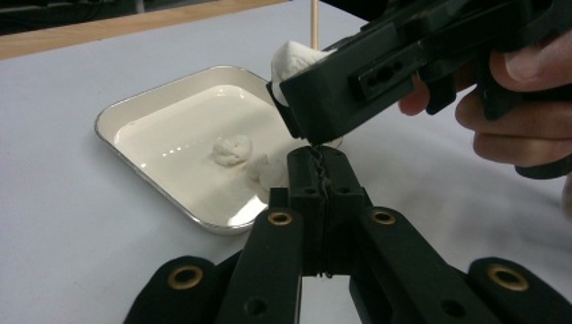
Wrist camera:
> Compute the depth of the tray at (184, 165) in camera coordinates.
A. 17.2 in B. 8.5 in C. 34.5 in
B
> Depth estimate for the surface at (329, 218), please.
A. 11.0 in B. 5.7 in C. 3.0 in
C
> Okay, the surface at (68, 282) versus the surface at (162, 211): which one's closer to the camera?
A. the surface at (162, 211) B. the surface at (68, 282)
B
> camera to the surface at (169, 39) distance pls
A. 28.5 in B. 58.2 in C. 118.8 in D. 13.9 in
D
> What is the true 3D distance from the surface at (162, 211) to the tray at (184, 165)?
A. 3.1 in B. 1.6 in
B
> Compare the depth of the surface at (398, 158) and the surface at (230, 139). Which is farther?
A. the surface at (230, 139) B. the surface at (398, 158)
B
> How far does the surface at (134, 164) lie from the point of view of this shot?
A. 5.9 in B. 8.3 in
B
